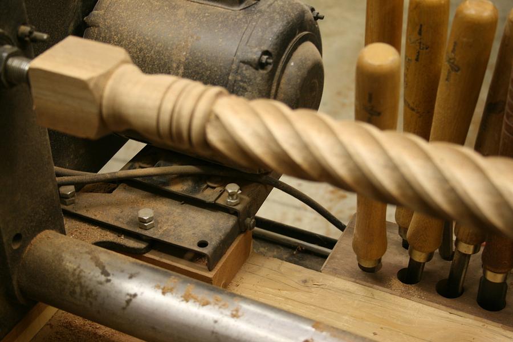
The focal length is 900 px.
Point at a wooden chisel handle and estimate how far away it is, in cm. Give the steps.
Location: (383, 118)
Endpoints: (368, 270), (380, 43)
Span in the image = sqrt((380 - 368)^2 + (270 - 43)^2) = 227 px
True span ≈ 19.9 cm
Depth = focal length * true span / span in the image = 900 * 19.9 / 227 = 78.9 cm
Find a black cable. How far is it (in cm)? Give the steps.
Location: (194, 170)
Endpoints: (55, 168), (344, 225)
Span in the image = sqrt((344 - 55)^2 + (225 - 168)^2) = 295 px
True span ≈ 33.0 cm
Depth = focal length * true span / span in the image = 900 * 33.0 / 295 = 100.7 cm
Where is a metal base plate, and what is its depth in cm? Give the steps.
Location: (166, 216)
Endpoints: (62, 206), (235, 236)
Span in the image = sqrt((235 - 62)^2 + (236 - 206)^2) = 176 px
True span ≈ 19.1 cm
Depth = focal length * true span / span in the image = 900 * 19.1 / 176 = 97.7 cm
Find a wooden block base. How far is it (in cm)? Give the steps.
Location: (200, 268)
Endpoints: (130, 255), (247, 257)
Span in the image = sqrt((247 - 130)^2 + (257 - 255)^2) = 117 px
True span ≈ 12.6 cm
Depth = focal length * true span / span in the image = 900 * 12.6 / 117 = 96.9 cm
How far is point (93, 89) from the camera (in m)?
0.717
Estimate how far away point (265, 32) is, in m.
0.961
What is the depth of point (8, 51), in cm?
77.7
